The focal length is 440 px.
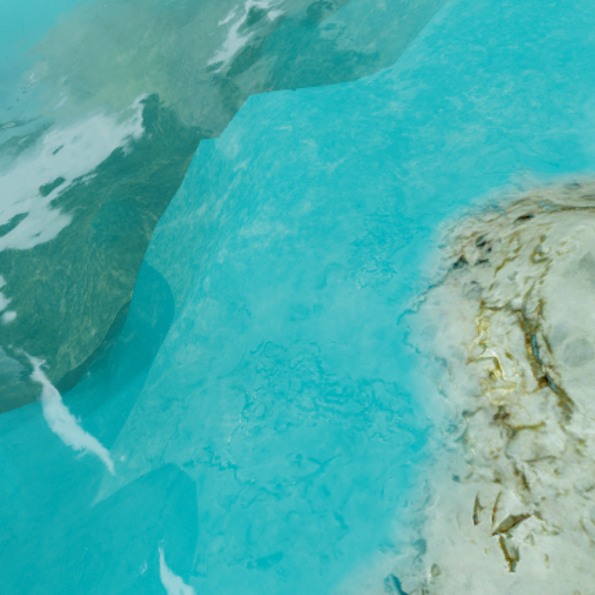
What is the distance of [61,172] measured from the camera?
2144 cm

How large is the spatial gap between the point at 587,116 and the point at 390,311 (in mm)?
3946

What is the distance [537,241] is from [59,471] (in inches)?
267

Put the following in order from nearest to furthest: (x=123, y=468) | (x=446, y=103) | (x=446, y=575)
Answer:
(x=446, y=575), (x=123, y=468), (x=446, y=103)

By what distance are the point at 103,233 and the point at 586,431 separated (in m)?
13.3

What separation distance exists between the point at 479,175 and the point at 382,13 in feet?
31.8

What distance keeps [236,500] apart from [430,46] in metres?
7.91

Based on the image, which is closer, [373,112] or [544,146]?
[544,146]

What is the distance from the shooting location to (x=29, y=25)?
74.6ft

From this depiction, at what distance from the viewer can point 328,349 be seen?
17.2 ft

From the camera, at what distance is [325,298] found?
5664mm

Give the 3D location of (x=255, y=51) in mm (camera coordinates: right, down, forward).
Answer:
(-1760, -10268, 19479)

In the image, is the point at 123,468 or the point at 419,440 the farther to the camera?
the point at 123,468

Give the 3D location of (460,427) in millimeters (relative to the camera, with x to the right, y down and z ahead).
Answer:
(1527, 1228, 4022)

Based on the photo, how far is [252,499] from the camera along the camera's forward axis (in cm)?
440

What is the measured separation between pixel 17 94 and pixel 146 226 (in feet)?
46.5

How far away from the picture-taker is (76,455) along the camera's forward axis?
6.35 meters

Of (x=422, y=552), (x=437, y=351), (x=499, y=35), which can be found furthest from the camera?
(x=499, y=35)

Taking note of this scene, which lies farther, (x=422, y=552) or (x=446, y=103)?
(x=446, y=103)

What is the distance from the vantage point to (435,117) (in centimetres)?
683

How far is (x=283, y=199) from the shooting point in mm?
6750

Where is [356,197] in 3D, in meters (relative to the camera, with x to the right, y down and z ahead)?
(0.84, -1.41, 6.45)

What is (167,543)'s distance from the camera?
467 centimetres
